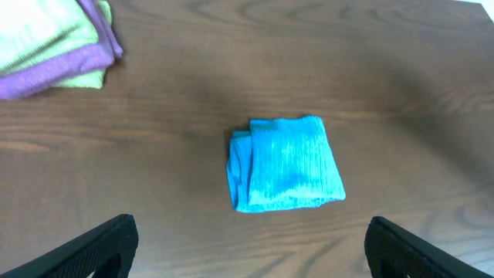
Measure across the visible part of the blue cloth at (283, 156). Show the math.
Actual size ≈ 13.2 cm
Opposite edges: (280, 119), (288, 209)
Size in pixels = √((288 - 280)² + (209 - 119)²) = 90 px
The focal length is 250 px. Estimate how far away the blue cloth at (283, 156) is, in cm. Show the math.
Distance from the camera = focal length · actual size / size in pixels = 250 · 13.2 / 90 = 36.7 cm
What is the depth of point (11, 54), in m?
0.241
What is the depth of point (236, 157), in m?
0.336
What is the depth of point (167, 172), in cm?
33.3
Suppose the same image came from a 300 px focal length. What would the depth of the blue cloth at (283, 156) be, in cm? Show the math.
Distance from the camera = focal length · actual size / size in pixels = 300 · 13.2 / 90 = 44.0 cm
